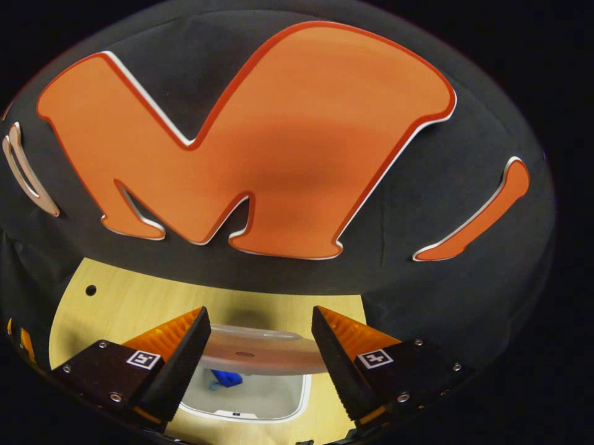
Prompt: Which is the more faraway one, pixel (154, 340) or pixel (140, 131)?
Response: Comparing pixel (140, 131) and pixel (154, 340), the more distant object is pixel (140, 131).

Prompt: How far is pixel (198, 120) from me, looking through this camera?
Response: Seen from the camera, pixel (198, 120) lies at a depth of 0.097m.

Prompt: Of pixel (297, 109) and pixel (348, 280), which lies nearer to the camera?
Response: Looking at pixel (297, 109) and pixel (348, 280), what sits nearer the lens is pixel (297, 109).

Prompt: Which is further off, pixel (315, 123) or pixel (393, 297)?
Response: Measured from the camera, the farther of pixel (315, 123) and pixel (393, 297) is pixel (393, 297).

Prompt: How far would I have to move to get from pixel (140, 131) to pixel (297, 109) in a straight line?
Response: Going straight from pixel (140, 131) to pixel (297, 109) covers 0.107m.

Prompt: Any idea how far pixel (198, 120) is from pixel (348, 280)?
Response: Taking depth into account, pixel (198, 120) and pixel (348, 280) are 0.405m apart.

